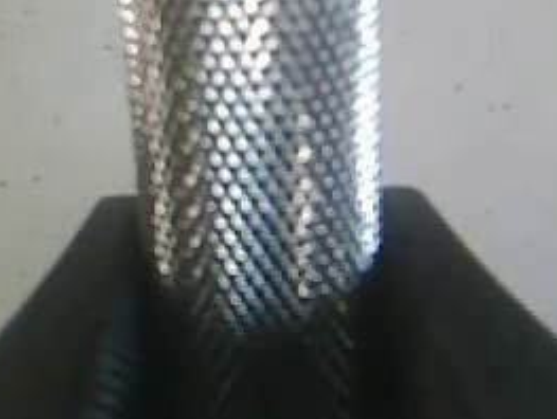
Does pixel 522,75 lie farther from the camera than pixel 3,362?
yes
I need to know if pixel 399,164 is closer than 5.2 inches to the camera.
no
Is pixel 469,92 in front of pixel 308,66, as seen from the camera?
no
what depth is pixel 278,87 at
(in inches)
3 inches
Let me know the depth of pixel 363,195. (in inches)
4 inches
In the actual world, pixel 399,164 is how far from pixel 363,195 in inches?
3 inches
